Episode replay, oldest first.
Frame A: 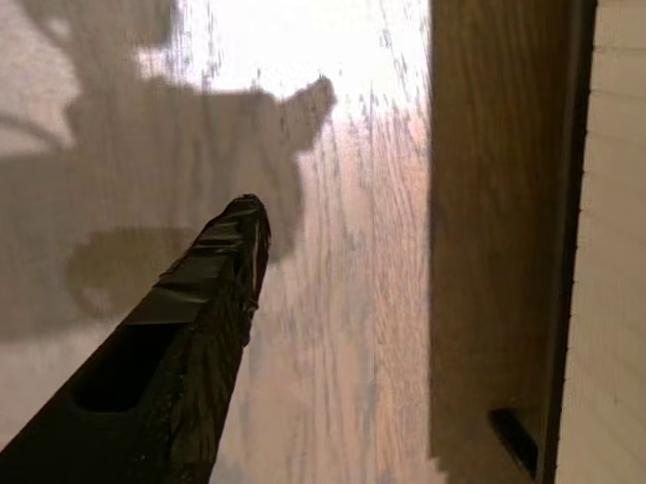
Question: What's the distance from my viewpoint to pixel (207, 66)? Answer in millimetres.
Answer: Looks like 392 millimetres.

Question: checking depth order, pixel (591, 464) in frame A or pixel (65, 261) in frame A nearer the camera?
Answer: Looks like pixel (591, 464) in frame A.

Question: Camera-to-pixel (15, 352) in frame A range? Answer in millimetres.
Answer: About 431 millimetres.

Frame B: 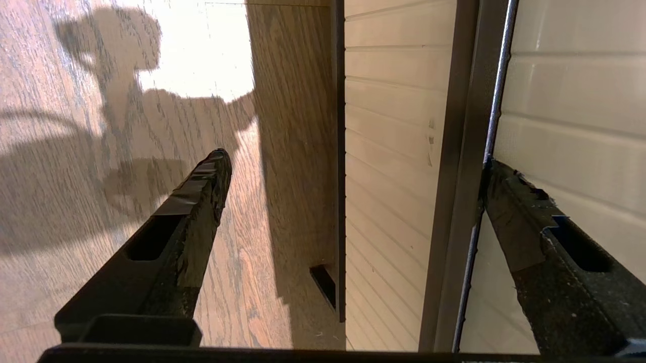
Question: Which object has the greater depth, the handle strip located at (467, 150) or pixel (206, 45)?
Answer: Pixel (206, 45), by depth.

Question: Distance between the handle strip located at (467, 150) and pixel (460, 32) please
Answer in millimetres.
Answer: About 46 millimetres.

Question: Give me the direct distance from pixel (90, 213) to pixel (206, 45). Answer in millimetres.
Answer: Roughly 206 millimetres in a straight line.

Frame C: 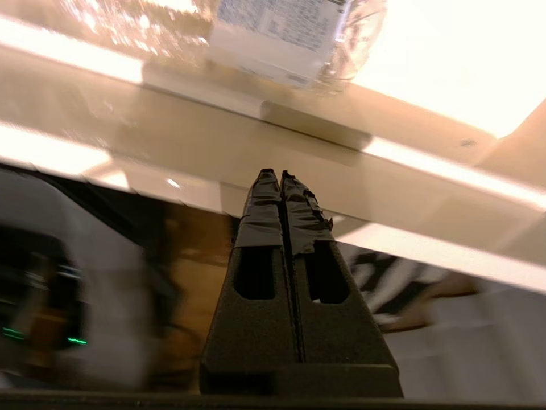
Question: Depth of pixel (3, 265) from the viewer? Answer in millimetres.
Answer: It's about 435 millimetres away.

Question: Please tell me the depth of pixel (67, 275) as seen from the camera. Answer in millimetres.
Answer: I'd estimate 455 millimetres.

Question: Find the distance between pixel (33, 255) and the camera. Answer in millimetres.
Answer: Around 430 millimetres.

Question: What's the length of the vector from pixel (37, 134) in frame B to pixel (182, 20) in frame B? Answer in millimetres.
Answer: Approximately 166 millimetres.

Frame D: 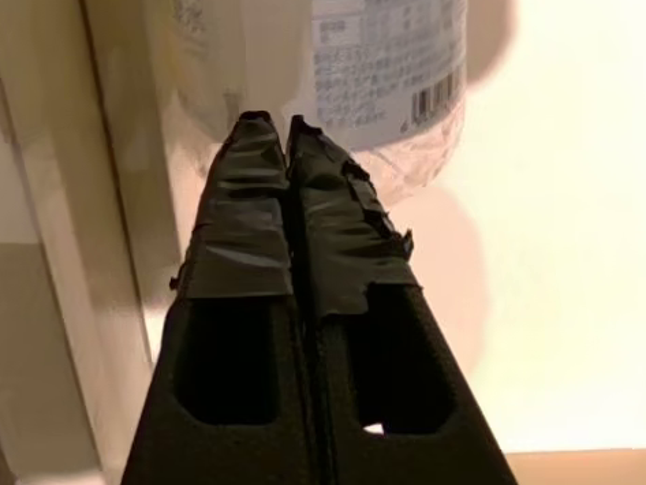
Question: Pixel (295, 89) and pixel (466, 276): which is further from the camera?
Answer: Pixel (466, 276) sits farther back.

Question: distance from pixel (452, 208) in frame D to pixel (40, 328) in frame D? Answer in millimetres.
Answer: 163 millimetres

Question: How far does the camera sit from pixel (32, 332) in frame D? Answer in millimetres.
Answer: That's 154 millimetres.

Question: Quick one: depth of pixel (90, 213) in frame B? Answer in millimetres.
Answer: Its depth is about 328 millimetres.

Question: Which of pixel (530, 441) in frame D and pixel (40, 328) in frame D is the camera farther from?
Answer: Pixel (530, 441) in frame D, I'd say.

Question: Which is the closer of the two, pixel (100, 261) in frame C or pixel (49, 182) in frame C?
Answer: pixel (49, 182) in frame C

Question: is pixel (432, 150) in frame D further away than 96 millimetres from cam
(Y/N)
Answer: Y

